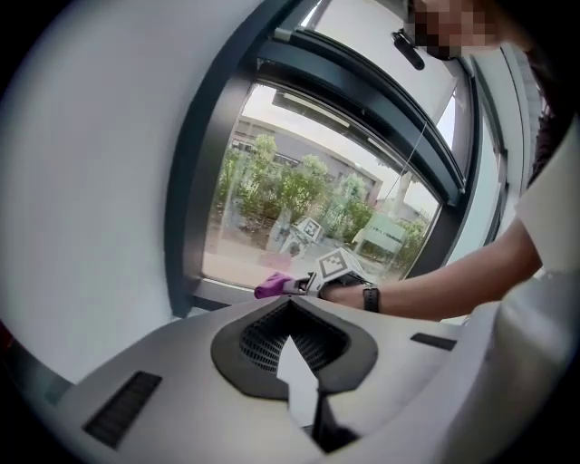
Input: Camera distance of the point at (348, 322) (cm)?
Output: 6.4
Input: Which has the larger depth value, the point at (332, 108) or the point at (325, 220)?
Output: point at (325, 220)
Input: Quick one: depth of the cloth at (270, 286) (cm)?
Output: 32.8
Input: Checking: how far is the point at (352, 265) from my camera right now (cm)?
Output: 22.3
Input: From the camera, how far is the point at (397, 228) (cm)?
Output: 46.3
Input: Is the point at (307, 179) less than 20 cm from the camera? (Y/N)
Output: N
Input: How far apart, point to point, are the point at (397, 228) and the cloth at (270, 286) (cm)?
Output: 51.4
